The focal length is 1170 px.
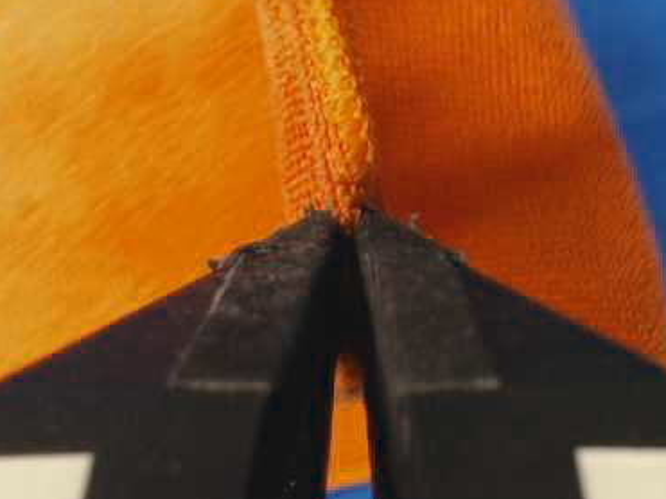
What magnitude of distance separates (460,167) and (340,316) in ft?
0.22

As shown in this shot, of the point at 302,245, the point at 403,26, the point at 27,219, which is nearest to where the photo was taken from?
the point at 302,245

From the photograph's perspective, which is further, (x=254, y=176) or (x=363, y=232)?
(x=254, y=176)

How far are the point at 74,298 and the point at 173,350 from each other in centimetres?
16.9

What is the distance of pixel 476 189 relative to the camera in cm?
20.7

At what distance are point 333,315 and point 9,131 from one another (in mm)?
160

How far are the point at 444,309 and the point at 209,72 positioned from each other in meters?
0.17

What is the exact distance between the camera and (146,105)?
0.896 feet

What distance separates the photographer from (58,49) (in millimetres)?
279

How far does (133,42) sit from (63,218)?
0.149 feet

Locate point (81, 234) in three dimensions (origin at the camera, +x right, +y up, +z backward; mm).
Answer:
(-57, 4, -267)

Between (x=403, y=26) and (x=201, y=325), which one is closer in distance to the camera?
(x=201, y=325)

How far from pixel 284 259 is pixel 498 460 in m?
0.06

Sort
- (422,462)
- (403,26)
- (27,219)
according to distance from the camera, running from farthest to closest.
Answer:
(27,219)
(403,26)
(422,462)

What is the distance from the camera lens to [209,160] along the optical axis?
0.27 metres

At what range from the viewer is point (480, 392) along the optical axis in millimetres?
89

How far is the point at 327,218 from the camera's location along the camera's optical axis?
15.1 centimetres

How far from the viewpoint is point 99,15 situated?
28.0 cm

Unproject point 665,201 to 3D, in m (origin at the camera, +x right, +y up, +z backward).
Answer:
(0.080, 0.011, -0.280)

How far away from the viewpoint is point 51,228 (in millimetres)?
268

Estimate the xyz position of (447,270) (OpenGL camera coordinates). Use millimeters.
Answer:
(12, -2, -126)

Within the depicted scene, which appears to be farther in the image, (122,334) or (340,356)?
(340,356)

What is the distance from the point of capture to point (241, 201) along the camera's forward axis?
26.4 cm
